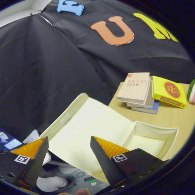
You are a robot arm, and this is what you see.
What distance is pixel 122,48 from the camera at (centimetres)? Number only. 60.5
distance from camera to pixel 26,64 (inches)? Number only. 19.2
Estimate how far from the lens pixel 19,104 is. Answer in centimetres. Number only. 51.7
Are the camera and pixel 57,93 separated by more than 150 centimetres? Nope.
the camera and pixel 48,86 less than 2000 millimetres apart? Yep.
